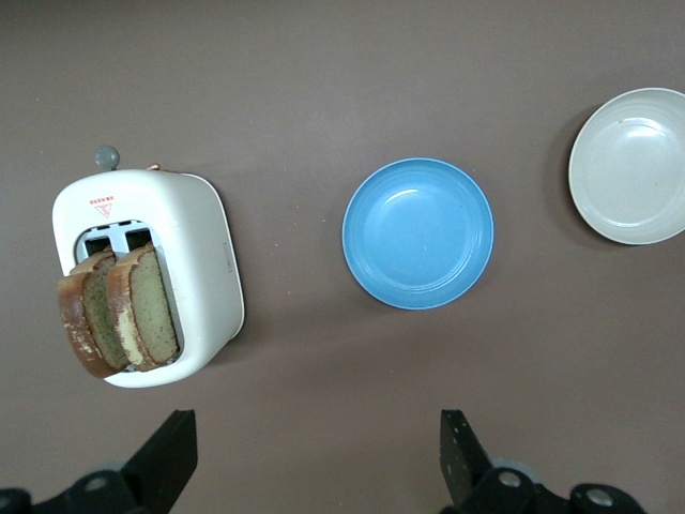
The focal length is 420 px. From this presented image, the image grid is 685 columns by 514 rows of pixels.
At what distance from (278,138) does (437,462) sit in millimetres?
517

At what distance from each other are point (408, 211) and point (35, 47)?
52.8 centimetres

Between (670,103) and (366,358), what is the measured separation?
1.717ft

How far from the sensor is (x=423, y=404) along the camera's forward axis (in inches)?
23.65

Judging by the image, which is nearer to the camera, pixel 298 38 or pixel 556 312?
pixel 298 38

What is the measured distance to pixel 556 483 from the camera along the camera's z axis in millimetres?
618

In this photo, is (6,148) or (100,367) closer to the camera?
(100,367)

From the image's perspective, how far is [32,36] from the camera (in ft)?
1.74

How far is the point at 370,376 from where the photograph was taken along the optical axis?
595 millimetres

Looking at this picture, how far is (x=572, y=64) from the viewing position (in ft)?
1.76

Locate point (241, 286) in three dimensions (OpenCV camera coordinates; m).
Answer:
(-0.145, 0.034, 0.573)

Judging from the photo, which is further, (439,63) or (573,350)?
(573,350)

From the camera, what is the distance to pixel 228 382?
23.47 inches

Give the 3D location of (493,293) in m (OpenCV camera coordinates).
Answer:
(0.207, 0.045, 0.579)

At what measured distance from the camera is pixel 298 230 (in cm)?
56.7

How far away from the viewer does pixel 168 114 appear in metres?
0.55

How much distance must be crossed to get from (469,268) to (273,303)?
0.27 metres
